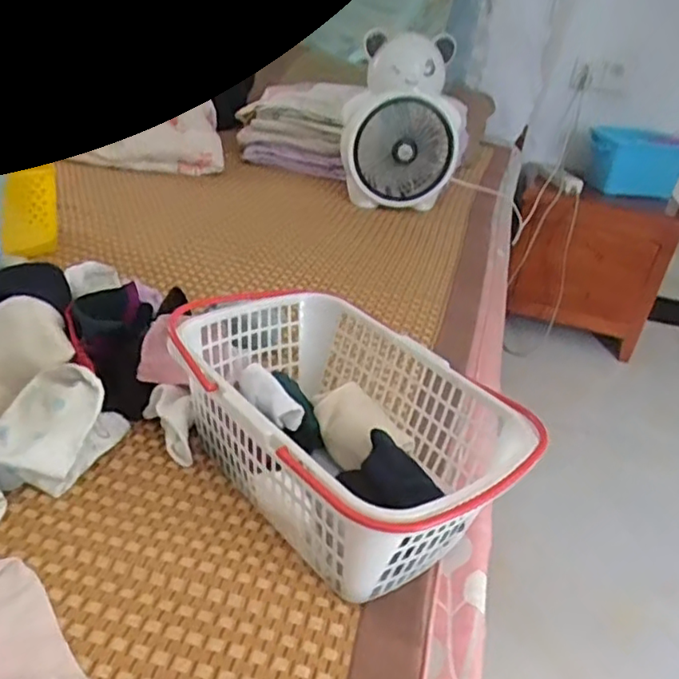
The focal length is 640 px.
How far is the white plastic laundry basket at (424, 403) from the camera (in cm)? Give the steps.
Edge pixels: (191, 301), (445, 555)
Actual size ≈ 29.5 cm
Apparent size = √((445 − 191)² + (555 − 301)²) = 359 px
Depth = focal length × actual size ÷ apparent size = 640 × 29.5 ÷ 359 = 52.6 cm
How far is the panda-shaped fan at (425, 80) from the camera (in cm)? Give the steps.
Edge pixels: (403, 32), (402, 208)
Actual size ≈ 33.8 cm
Apparent size = √((403 − 402)² + (208 − 32)²) = 176 px
Depth = focal length × actual size ÷ apparent size = 640 × 33.8 ÷ 176 = 122.9 cm
